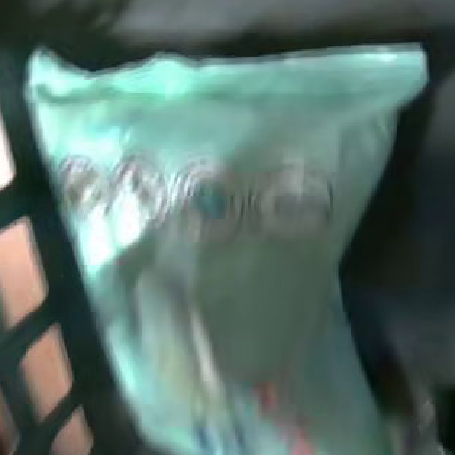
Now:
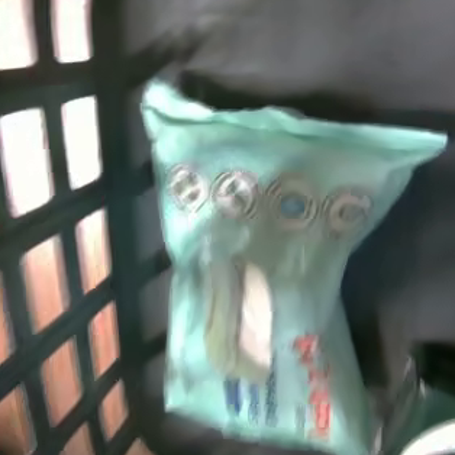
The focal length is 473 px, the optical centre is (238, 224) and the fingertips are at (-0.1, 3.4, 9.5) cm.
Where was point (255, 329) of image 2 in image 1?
[208, 372]
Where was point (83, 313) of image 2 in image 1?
[10, 348]
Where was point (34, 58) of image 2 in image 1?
out of view
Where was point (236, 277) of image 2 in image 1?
[178, 306]
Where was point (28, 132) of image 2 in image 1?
out of view
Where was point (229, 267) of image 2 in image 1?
[164, 293]
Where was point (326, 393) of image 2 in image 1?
[310, 448]
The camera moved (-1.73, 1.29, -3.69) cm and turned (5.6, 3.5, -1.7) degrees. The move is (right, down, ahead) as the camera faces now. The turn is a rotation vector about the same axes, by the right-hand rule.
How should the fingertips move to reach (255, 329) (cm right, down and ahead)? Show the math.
In image 1: (208, 372)
Lens distortion: small
Corrected for the turn = (208, 372) rotated by (-5.6, -3.5, 1.7) degrees = (172, 424)
Shift in y = 424 - 329 = 95 px
Pixels from centre = 424 - 224 = 200 px
Depth = (focal length · move down - pixels from centre · move ahead) / shift = (473 · 1.29 - 200 · (-3.69)) / 95 = (610.17 - (-738)) / 95 = 1348.17 / 95 = 14.2 cm
Right of the camera = (x - centre x) · depth / focal length = (255 - 238) · 14.2 / 473 = 0.5 cm
Down from the camera = (y - centre y) · depth / focal length = (329 - 224) · 14.2 / 473 = 3.2 cm
Offset = (right, down, depth) - fingertips = (0.5, 3.2, 14.2) - (-0.1, 3.4, 9.5) = (0.6, -0.2, 4.7) cm
Is that point where the fingertips would close? no
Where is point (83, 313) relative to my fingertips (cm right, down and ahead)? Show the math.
In image 1: (10, 348)
Lens distortion: small
Corrected for the turn = (10, 348) rotated by (-5.6, -3.5, 1.7) degrees = (-39, 396)
Shift in x = -39 - 83 = -122 px
Pixels from centre = -39 - 238 = -277 px
Depth = (focal length · move right - pixels from centre · move ahead) / shift = (473 · (-1.73) - (-277) · (-3.69)) / (-122) = (-818.29 - 1022.13) / (-122) = -1840.42 / (-122) = 15.1 cm
Right of the camera = (x - centre x) · depth / focal length = (83 - 238) · 15.1 / 473 = -4.9 cm
Down from the camera = (y - centre y) · depth / focal length = (313 - 224) · 15.1 / 473 = 2.8 cm
Offset = (right, down, depth) - fingertips = (-4.9, 2.8, 15.1) - (-0.1, 3.4, 9.5) = (-4.8, -0.6, 5.6) cm
Is that point where the fingertips would close? no
